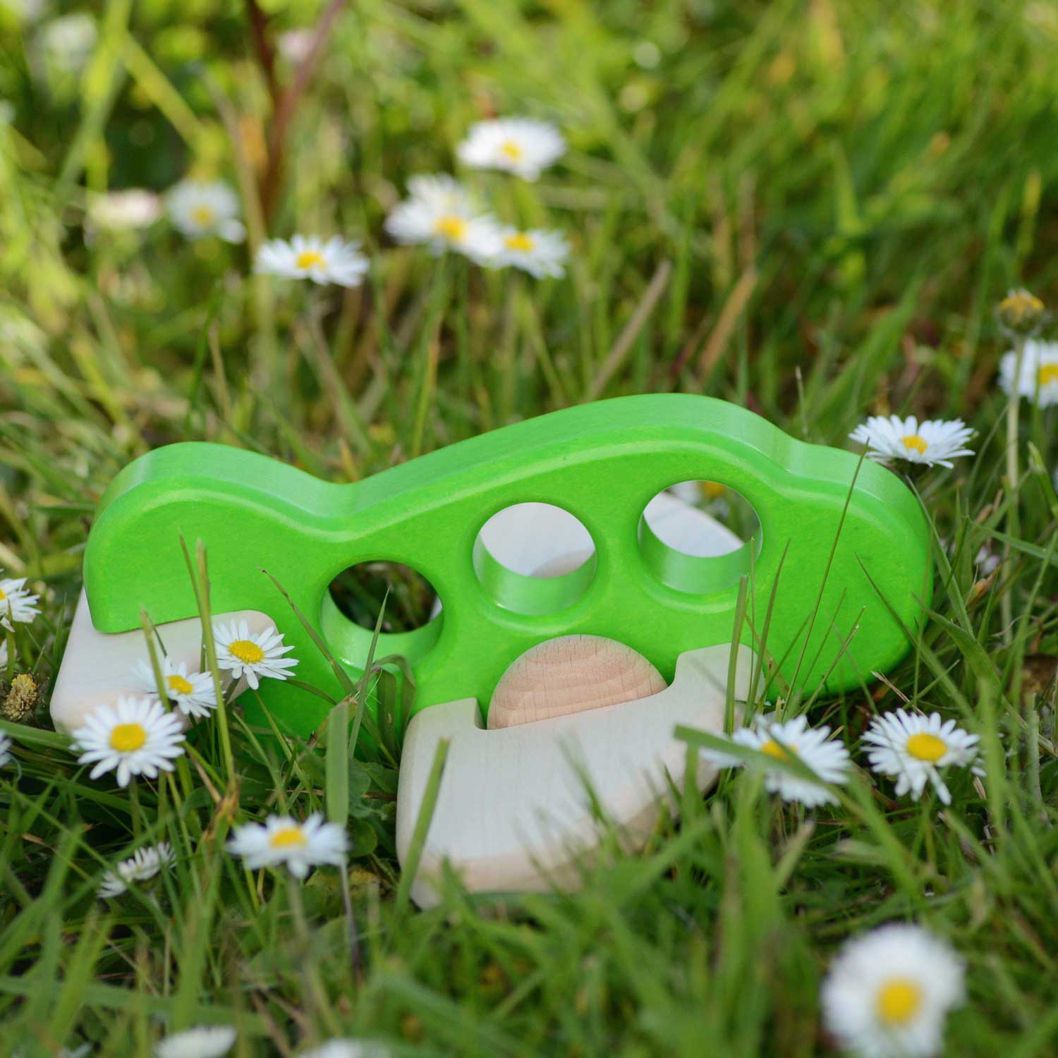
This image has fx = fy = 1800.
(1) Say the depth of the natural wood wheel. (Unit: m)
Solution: 0.330
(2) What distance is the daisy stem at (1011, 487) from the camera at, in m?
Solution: 0.374
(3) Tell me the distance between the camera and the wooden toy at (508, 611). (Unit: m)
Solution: 0.338
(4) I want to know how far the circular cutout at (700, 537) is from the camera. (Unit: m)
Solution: 0.361
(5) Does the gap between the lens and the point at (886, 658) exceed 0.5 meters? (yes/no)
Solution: No.
